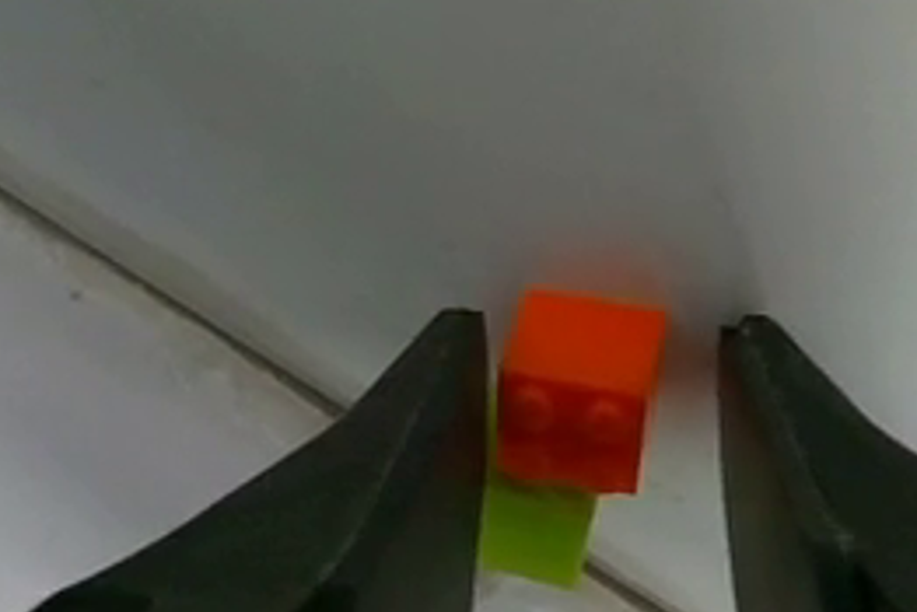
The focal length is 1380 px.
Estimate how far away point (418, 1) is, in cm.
13.1
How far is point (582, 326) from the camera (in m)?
0.146
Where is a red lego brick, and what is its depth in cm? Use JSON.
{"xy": [582, 361], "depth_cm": 14.3}
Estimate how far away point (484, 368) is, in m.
0.142
